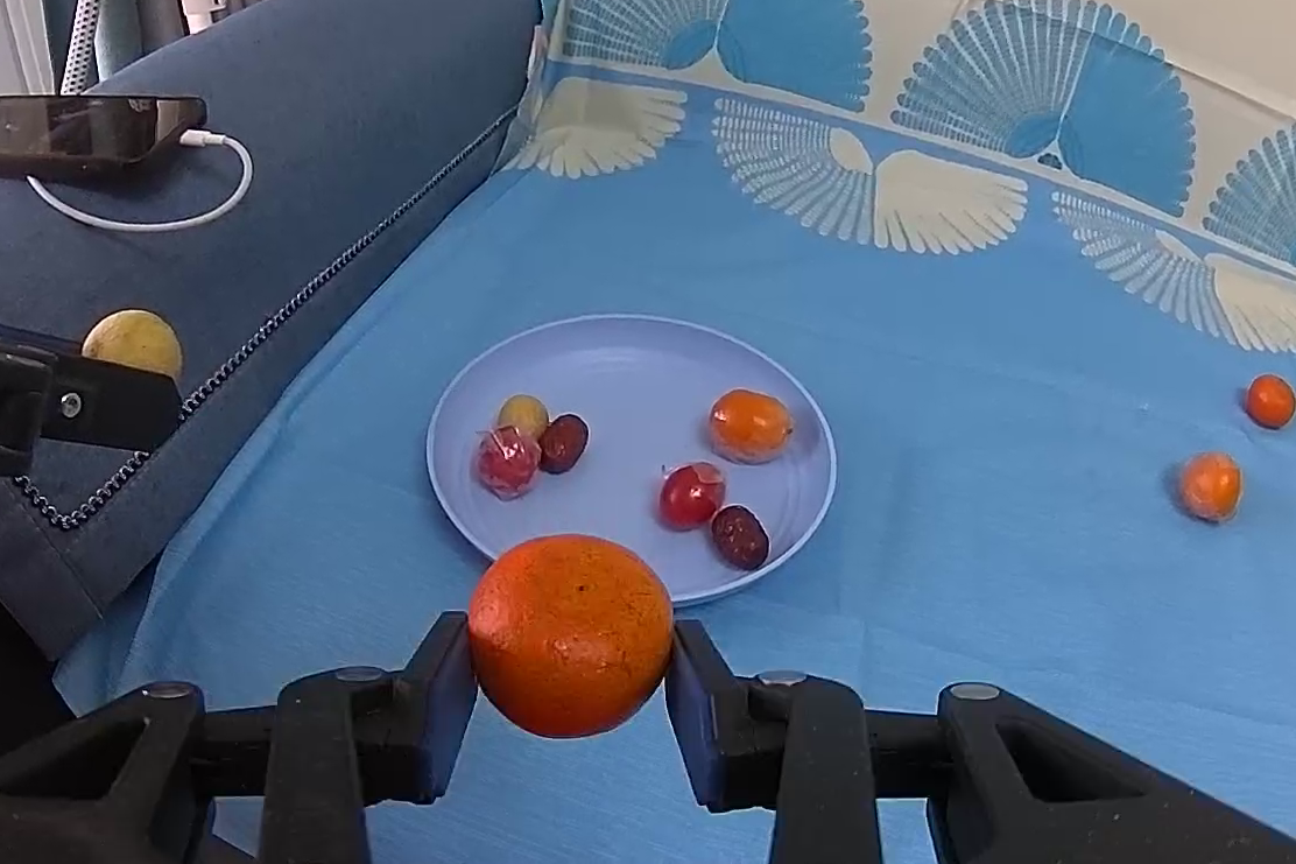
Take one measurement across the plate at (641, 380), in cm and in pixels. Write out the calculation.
True size: about 20.1 cm
Opposite edges: (439, 402), (830, 501)
Size in pixels = sqrt((830 - 439)^2 + (501 - 402)^2) = 403 px
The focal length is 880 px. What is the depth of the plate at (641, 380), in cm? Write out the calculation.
Depth = focal length * true size / size in pixels = 880 * 20.1 / 403 = 43.9 cm
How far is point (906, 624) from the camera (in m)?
0.37
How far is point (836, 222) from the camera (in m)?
0.62
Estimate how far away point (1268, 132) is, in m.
0.54
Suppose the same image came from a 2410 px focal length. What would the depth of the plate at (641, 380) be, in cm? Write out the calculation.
Depth = focal length * true size / size in pixels = 2410 * 20.1 / 403 = 120.2 cm
